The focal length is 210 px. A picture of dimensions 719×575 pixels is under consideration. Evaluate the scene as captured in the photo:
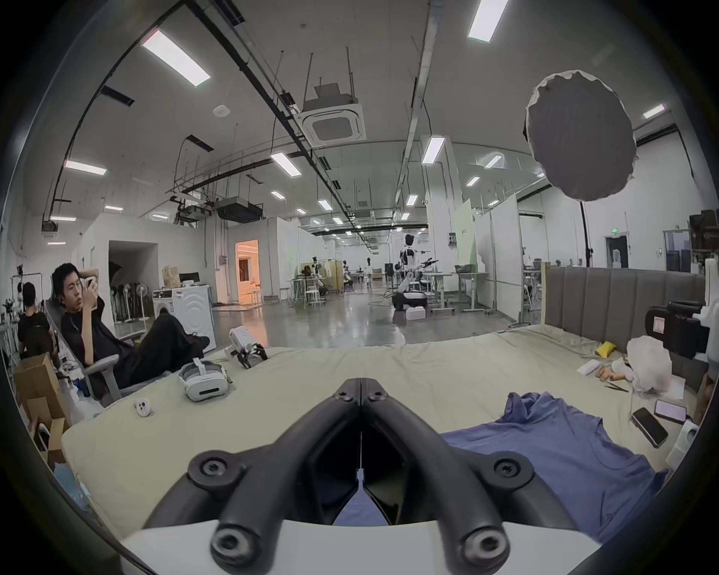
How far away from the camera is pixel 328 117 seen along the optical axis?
2.542m

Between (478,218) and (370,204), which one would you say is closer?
(478,218)

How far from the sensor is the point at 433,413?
1.592 feet

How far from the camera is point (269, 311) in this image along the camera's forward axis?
535.2 centimetres

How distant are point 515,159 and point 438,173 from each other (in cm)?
325.7

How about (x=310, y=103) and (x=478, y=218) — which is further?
(x=478, y=218)

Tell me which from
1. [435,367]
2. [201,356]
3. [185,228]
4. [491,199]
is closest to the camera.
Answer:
[435,367]

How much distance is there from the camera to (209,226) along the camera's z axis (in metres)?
6.253

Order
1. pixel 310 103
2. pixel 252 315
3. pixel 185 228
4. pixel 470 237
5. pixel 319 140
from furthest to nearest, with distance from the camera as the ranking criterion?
1. pixel 185 228
2. pixel 252 315
3. pixel 470 237
4. pixel 319 140
5. pixel 310 103

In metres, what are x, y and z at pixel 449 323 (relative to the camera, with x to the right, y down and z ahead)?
(1.370, 0.554, 3.049)

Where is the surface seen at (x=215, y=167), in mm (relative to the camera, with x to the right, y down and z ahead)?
(-4756, -3972, 5194)

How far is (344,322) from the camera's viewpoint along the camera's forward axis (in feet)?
12.352

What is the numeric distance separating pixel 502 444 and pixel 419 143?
7.184 metres

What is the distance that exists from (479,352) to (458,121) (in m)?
6.266

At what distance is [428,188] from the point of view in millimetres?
5712

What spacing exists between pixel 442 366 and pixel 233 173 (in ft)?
19.587

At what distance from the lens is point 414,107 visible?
326.0 centimetres

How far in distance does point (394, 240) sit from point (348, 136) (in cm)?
443.6

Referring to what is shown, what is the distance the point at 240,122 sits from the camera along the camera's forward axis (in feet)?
12.581

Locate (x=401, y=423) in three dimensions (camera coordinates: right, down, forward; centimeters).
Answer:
(1.6, 5.2, 6.9)

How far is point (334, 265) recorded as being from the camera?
717.9cm

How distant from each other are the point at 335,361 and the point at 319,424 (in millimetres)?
896

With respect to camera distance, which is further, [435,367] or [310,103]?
[310,103]
